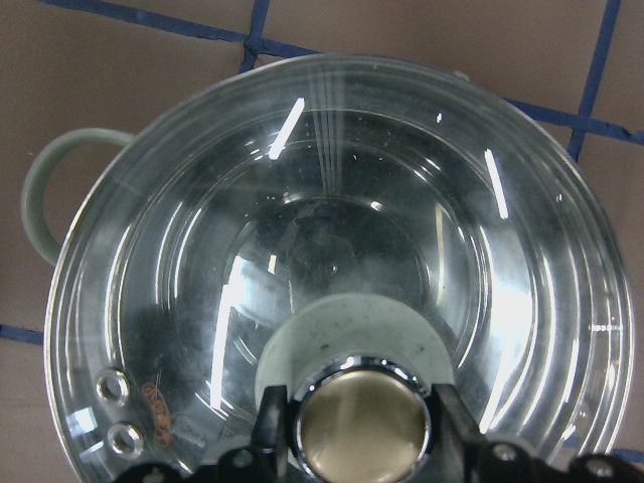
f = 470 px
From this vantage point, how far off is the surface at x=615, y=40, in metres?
0.331 m

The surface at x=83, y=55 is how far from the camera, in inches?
12.6 in

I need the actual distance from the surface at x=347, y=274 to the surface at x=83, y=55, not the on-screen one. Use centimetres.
23.7 cm

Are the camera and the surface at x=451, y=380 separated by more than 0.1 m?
yes

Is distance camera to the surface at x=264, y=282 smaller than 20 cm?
no

